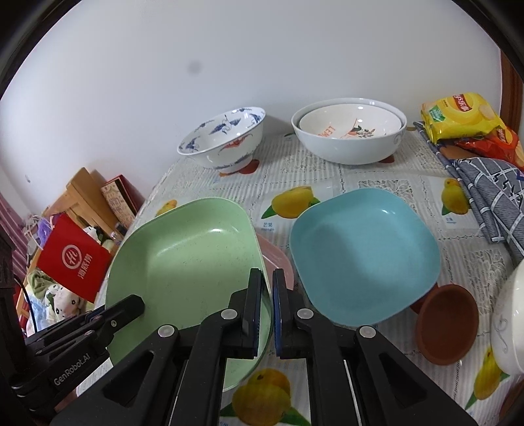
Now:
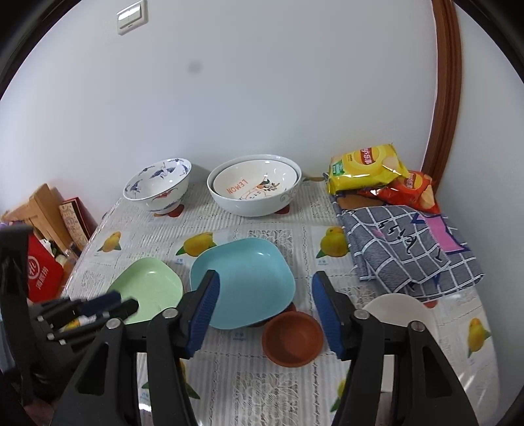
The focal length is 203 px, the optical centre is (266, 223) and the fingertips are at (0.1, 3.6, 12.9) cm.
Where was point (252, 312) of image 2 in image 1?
[393, 290]
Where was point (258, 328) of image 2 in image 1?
[404, 312]
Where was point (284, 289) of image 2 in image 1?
[426, 256]
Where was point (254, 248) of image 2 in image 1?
[374, 203]
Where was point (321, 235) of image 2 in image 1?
[440, 188]
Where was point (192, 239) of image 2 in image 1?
[283, 196]
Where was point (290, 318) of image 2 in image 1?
[446, 294]
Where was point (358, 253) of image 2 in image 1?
[486, 209]
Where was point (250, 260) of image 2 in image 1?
[370, 219]
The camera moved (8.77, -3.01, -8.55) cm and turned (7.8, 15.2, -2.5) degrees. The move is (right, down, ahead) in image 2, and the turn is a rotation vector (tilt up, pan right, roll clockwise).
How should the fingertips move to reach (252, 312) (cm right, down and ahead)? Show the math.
Match in image 1: (393, 290)
Lens distortion: too large to triangulate
Depth ~ 25.6 cm
Right of the camera ~ -1.9 cm
Down from the camera ~ 12.0 cm
From the fingertips = (right, down, depth) - fingertips = (-1.9, 12.0, 25.6) - (0.1, 3.6, 12.9) = (-2.0, 8.4, 12.7) cm
Between the fingers? no
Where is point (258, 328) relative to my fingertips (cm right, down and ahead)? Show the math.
Match in image 1: (404, 312)
Lens distortion: too large to triangulate
Depth ~ 24.5 cm
Right of the camera ~ -1.1 cm
Down from the camera ~ 14.0 cm
From the fingertips = (right, down, depth) - fingertips = (-1.1, 14.0, 24.5) - (0.1, 3.6, 12.9) = (-1.2, 10.4, 11.6) cm
Between the fingers? no
